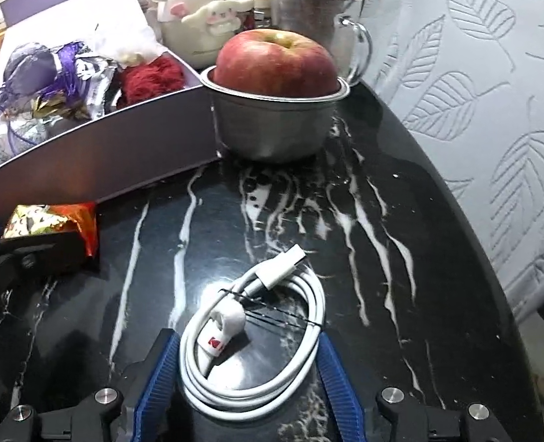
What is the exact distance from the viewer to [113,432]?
56mm

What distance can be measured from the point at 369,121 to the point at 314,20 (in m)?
0.103

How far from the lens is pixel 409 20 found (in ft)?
1.166

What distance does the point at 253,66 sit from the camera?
154 millimetres

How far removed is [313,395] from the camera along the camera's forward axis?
10.7cm

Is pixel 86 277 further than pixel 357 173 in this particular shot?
No

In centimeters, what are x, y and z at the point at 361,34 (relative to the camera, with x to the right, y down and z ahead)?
(7.7, -15.9, 21.8)

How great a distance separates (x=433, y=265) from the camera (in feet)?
0.500

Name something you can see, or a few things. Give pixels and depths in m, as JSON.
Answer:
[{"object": "tabletop", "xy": [189, 279], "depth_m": 0.146}]

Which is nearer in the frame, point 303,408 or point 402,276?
point 303,408

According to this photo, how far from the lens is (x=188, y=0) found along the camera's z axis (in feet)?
0.918

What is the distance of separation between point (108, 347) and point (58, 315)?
0.128 feet

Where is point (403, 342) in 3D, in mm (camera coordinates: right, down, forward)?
(61, 53, 123)

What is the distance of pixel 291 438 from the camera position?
0.095 metres

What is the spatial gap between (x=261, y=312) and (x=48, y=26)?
0.489 metres

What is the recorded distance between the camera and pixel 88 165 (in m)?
0.164

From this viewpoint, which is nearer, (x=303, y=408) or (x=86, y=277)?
(x=303, y=408)

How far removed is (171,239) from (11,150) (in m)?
0.236
